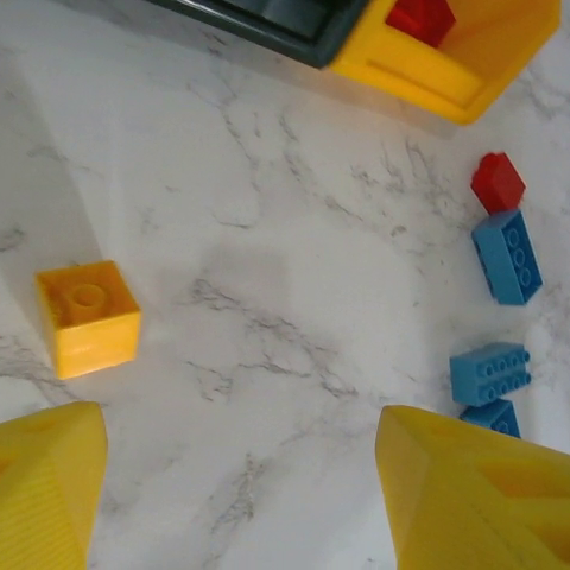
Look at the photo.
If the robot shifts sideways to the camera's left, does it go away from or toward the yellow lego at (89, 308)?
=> toward
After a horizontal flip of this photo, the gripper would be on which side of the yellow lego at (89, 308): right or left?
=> left
